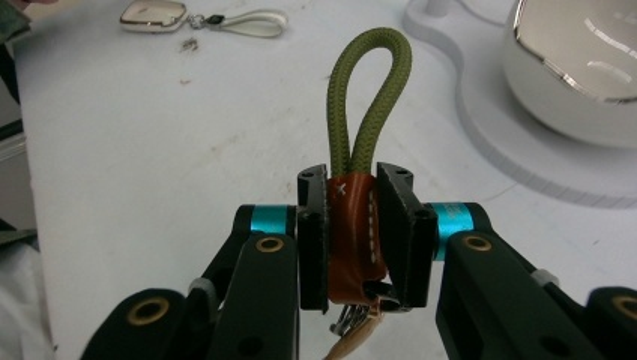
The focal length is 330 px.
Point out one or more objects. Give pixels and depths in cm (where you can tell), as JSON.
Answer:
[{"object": "keychain", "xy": [367, 113]}, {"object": "egg-shaped bowl", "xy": [579, 68], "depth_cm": 24.0}]

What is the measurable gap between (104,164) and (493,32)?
348 millimetres

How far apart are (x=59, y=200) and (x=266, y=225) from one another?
25.1 centimetres

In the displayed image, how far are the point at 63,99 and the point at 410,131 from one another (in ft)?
1.06

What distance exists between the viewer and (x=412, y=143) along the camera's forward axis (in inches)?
9.77

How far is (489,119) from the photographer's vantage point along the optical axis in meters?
0.24

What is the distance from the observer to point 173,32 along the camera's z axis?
35.0 centimetres

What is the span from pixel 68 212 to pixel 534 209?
33.1cm

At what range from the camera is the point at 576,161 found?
0.21 meters

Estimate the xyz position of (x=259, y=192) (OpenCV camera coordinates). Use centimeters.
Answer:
(-4.3, 1.0, 23.8)

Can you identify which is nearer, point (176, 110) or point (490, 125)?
point (490, 125)

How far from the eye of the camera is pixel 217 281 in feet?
0.23

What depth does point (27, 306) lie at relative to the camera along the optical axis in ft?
0.79

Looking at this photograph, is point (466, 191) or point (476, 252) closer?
point (476, 252)

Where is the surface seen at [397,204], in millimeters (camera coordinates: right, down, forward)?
(20, 6, 83)

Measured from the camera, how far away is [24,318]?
0.23 metres

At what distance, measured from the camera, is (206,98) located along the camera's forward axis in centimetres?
29.3

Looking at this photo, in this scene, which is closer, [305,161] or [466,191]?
[466,191]
